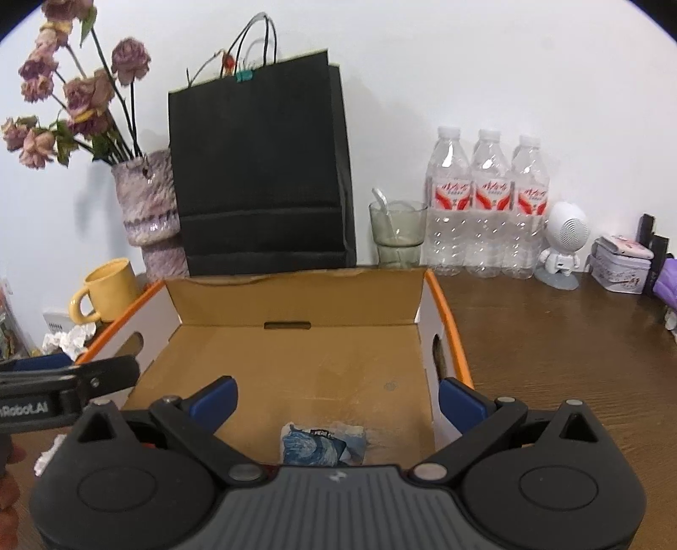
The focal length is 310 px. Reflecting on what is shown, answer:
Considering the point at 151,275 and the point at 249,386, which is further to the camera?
the point at 151,275

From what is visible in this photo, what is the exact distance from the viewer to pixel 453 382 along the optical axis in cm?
11.8

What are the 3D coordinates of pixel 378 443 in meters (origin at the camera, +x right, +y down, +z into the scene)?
(0.031, 0.111, 0.231)

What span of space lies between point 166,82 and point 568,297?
2.574 ft

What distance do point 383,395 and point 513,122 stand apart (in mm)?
443

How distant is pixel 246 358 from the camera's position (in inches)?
13.05

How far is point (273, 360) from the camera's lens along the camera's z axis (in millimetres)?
328

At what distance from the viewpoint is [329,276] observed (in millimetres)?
342

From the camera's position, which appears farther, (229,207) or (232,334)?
(229,207)

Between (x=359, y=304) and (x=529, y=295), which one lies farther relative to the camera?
(x=529, y=295)

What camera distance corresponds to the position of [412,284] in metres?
0.339

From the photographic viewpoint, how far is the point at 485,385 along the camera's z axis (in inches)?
10.69

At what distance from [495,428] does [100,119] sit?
1.732ft

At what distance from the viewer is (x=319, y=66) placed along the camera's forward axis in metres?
0.290

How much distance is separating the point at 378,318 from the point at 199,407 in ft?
0.942

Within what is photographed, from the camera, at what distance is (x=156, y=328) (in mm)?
345

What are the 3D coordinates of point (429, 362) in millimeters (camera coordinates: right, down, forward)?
(85, 56, 285)
